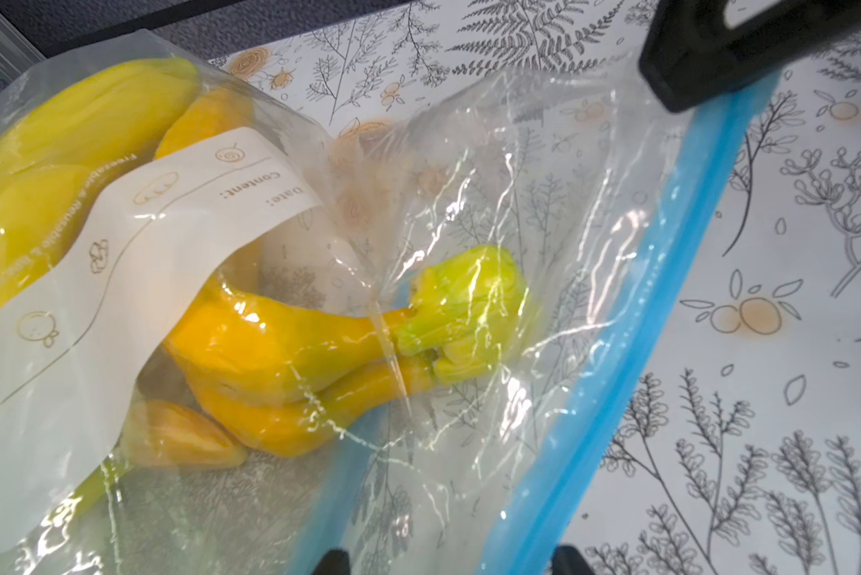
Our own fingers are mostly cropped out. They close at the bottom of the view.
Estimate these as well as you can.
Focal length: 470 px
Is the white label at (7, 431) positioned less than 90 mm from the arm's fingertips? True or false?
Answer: false
